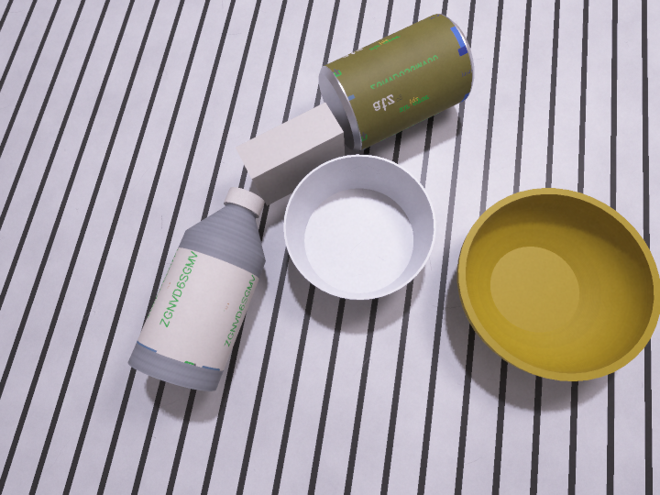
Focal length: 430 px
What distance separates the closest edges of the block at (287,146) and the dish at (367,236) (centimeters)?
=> 1.0 centimeters
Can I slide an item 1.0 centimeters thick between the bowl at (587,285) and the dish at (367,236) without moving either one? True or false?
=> True
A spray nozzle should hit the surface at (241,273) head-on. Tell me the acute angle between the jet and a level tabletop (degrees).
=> 37°
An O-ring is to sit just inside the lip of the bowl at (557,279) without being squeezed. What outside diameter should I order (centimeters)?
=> 12.8 centimeters
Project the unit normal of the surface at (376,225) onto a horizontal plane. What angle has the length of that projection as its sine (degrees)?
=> 0°
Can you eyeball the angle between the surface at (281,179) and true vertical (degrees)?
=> 0°
